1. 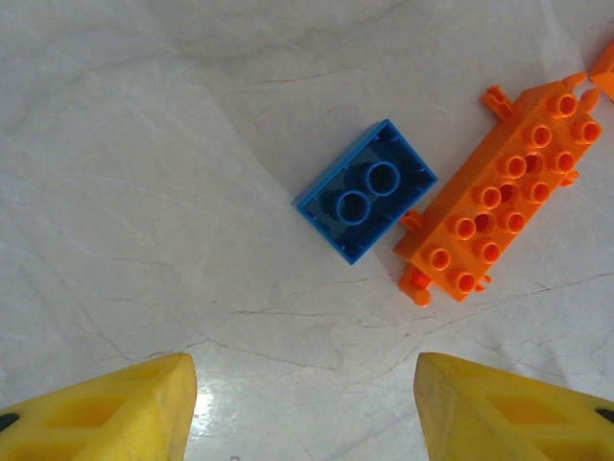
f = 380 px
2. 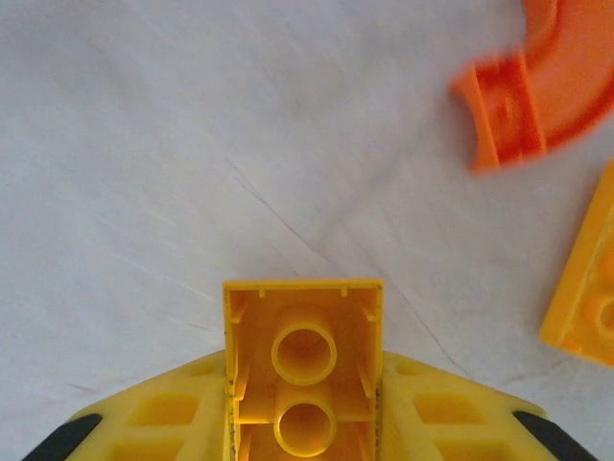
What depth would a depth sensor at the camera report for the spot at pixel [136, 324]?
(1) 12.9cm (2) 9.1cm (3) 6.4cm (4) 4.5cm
1
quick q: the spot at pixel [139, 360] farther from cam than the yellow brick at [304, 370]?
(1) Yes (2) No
1
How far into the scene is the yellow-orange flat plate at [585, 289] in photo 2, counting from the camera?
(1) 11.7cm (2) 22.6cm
1
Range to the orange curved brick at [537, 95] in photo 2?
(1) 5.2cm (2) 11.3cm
2
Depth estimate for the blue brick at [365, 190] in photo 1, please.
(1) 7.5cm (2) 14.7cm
2
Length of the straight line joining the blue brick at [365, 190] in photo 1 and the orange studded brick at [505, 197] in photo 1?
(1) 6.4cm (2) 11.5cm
1
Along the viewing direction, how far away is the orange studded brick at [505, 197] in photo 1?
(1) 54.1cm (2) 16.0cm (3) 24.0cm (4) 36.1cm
2
